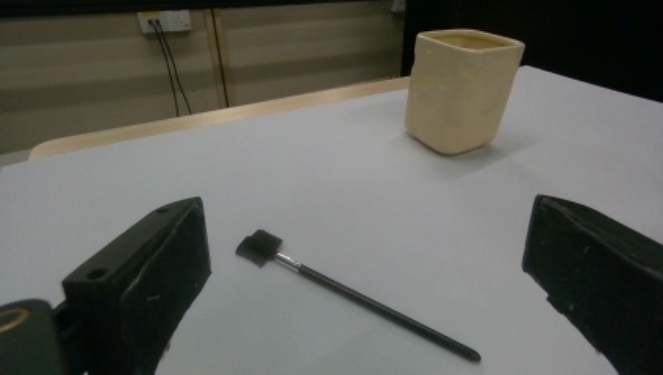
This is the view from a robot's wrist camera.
The breadth of the cup is about 0.10 metres.
Measured point to point, the cup near (462, 89) and the thin brush near (352, 296) are 0.21 metres apart.
The distance between the camera and the cup comes out to 0.31 metres.
Relative to the camera, the thin brush sits at a depth of 0.21 metres.
Based on the photo, the length of the cup is estimated at 0.14 metres.
